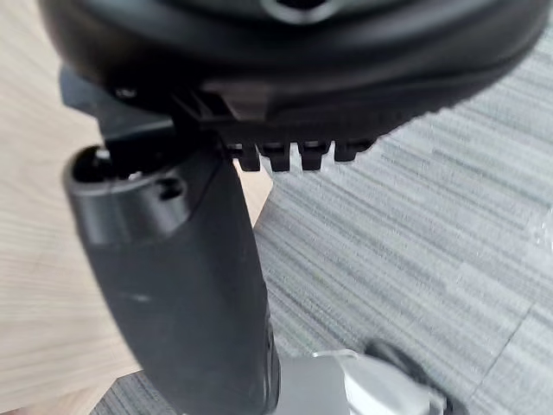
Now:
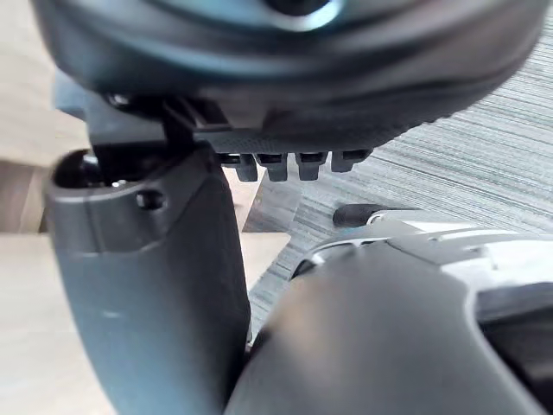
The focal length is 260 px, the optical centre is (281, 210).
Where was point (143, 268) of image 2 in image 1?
moved
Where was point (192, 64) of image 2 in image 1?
moved
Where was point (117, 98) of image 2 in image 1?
moved
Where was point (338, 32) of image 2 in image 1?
on the gripper
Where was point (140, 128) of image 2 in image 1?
moved
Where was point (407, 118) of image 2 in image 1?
on the gripper
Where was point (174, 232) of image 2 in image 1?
on the gripper
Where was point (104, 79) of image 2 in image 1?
on the gripper
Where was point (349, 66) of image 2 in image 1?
on the gripper
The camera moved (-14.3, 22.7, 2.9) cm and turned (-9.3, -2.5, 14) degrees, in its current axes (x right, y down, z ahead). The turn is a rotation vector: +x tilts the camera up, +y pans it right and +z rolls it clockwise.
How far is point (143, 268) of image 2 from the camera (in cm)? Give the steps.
Match in image 1: it moved, so can't triangulate
Depth ≈ 4.6 cm
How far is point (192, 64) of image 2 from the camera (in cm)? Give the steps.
Match in image 1: it moved, so can't triangulate
Depth ≈ 4.1 cm
